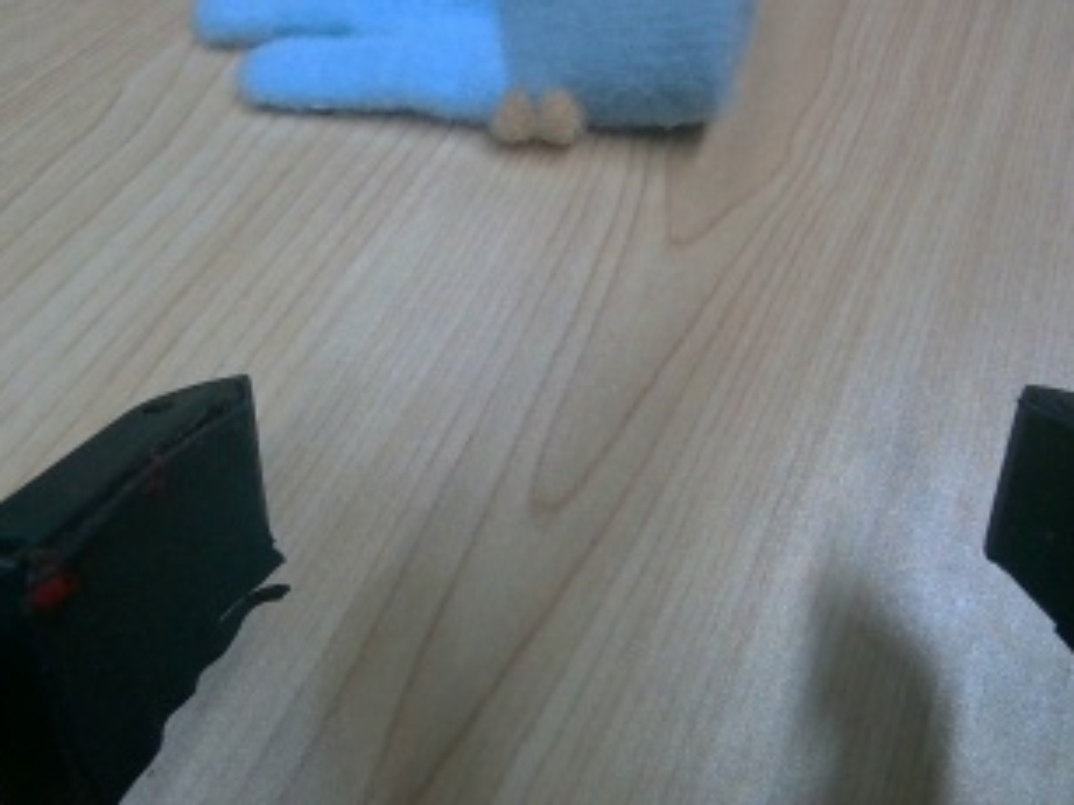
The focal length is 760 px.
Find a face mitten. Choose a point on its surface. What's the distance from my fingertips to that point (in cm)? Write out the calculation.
Where the fingertips would meet: at (625, 429), depth ≈ 11.2 cm
Face mitten: at (543, 50), depth ≈ 14.8 cm
Forward = object depth - fingertip depth = 14.8 - 11.2 = 3.6 cm
Right of the fingertips ≈ -1.2 cm
Down from the fingertips ≈ -7.2 cm
Straight-line distance = √(forward² + right² + down²) = √(3.6² + (-1.2)² + (-7.2)²) = 8.1 cm
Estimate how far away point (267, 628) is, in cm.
10.7
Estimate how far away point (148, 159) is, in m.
0.157
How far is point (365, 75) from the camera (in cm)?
15.7
